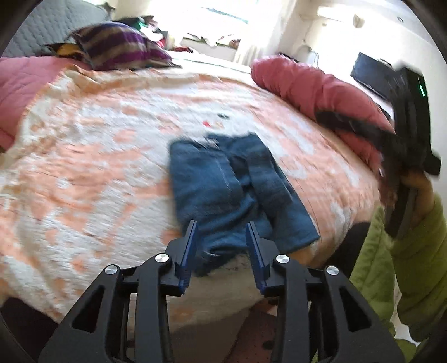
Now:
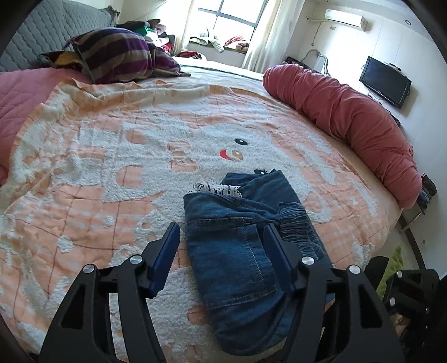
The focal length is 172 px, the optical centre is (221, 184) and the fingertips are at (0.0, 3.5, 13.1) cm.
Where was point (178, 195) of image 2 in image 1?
[164, 148]
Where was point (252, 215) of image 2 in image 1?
[227, 157]
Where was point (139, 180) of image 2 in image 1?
[132, 139]
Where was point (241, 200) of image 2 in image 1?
[218, 149]
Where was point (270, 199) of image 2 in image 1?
[244, 152]
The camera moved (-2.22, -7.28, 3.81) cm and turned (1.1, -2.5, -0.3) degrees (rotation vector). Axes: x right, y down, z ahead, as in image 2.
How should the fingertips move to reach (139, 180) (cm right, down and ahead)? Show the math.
In image 1: (132, 139)
Lens distortion: too large to triangulate
Depth ≈ 24.7 cm
Right of the camera ≈ -12.9 cm
Down from the camera ≈ -0.5 cm
Offset = (right, down, depth) - fingertips = (-12.9, -0.5, 24.7) - (0.0, 3.5, 13.1) = (-12.9, -4.0, 11.6) cm
Between the fingers? no
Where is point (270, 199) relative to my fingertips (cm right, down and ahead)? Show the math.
In image 1: (244, 152)
Lens distortion: small
Corrected for the turn = (244, 152) rotated by (-1.1, 2.5, 0.3) degrees = (252, 155)
Shift in y = 155 - 199 = -44 px
Pixels from centre = 155 - 184 = -29 px
Depth = (focal length · move down - pixels from centre · move ahead) / shift = (172 · (-7.28) - (-29) · 3.81) / (-44) = (-1252.16 - (-110.49)) / (-44) = -1141.67 / (-44) = 25.9 cm
Right of the camera ≈ 7.5 cm
Down from the camera ≈ 2.4 cm
Offset = (right, down, depth) - fingertips = (7.5, 2.4, 25.9) - (0.0, 3.5, 13.1) = (7.5, -1.1, 12.8) cm
Between the fingers? no
